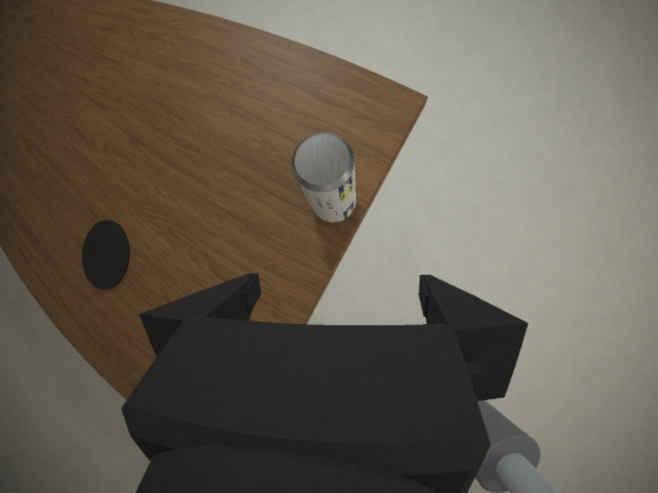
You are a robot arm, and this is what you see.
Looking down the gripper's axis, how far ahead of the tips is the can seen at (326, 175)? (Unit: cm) 12.1 cm
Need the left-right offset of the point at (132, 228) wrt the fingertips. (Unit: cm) Left by 31.3 cm
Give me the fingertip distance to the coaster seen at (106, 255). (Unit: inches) 16.2 in
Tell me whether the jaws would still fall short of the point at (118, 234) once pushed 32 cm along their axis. No
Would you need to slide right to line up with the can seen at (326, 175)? No
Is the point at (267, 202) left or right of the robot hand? Left
